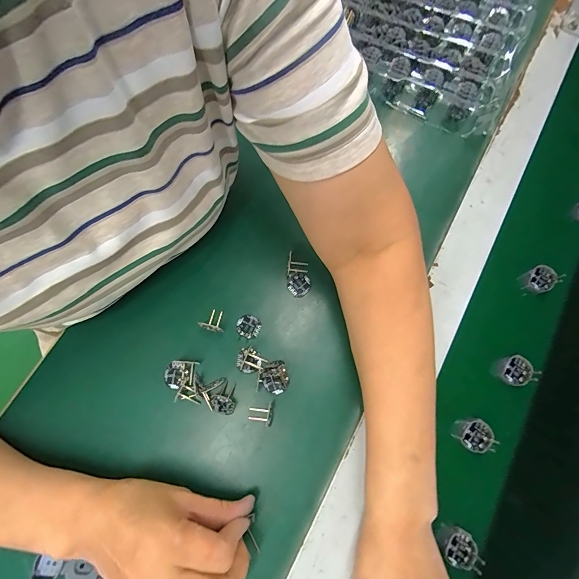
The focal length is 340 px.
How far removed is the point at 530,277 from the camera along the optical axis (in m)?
0.36

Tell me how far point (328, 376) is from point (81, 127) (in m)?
0.27

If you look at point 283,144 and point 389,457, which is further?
point 389,457

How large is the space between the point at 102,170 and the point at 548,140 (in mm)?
690

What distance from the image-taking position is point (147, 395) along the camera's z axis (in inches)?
12.47

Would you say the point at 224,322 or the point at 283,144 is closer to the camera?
the point at 283,144

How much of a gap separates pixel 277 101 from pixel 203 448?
0.942 ft

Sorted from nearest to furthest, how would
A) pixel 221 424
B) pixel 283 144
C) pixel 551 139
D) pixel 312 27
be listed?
pixel 312 27, pixel 283 144, pixel 221 424, pixel 551 139

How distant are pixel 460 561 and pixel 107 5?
1.499 ft

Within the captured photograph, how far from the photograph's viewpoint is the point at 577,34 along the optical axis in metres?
0.45

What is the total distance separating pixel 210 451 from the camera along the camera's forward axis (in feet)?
1.01

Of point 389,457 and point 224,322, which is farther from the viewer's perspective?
point 224,322

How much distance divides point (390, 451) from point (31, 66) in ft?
1.05

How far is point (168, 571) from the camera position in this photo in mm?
214

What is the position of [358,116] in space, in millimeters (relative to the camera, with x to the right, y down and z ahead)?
(43, -109, 212)

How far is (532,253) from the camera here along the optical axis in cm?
45.3

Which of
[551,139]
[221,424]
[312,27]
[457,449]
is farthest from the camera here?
[551,139]

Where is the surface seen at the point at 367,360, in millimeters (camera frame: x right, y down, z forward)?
(62, 57, 268)

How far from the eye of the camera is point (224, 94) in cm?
21.6

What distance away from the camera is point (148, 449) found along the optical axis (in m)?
0.30

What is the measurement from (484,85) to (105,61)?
410mm

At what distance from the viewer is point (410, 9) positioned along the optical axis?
0.42 meters

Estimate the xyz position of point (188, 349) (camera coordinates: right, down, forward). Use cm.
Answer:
(-9.9, 5.9, 33.1)
